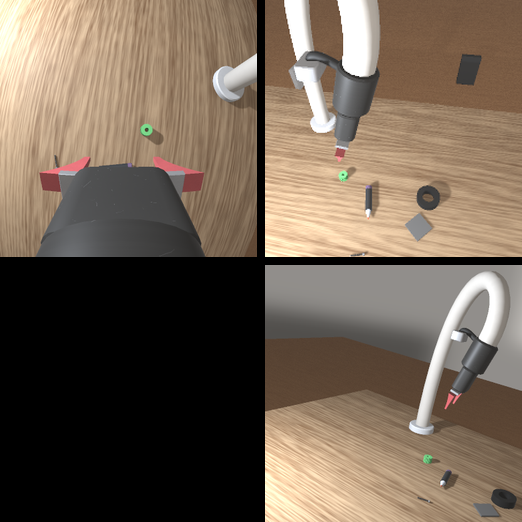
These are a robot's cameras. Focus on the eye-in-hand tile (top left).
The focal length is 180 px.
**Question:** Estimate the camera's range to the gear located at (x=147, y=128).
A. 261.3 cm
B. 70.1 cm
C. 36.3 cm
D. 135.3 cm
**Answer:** C

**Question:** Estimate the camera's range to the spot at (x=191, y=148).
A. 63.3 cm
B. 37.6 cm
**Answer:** B

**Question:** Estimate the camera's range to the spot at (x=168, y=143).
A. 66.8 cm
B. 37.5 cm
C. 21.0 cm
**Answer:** B

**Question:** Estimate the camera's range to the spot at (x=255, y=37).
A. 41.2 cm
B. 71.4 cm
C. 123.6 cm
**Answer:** A

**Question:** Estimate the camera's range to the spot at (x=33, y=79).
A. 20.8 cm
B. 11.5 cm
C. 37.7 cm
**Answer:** C

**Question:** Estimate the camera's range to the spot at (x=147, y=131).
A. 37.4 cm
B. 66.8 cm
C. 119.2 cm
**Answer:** A

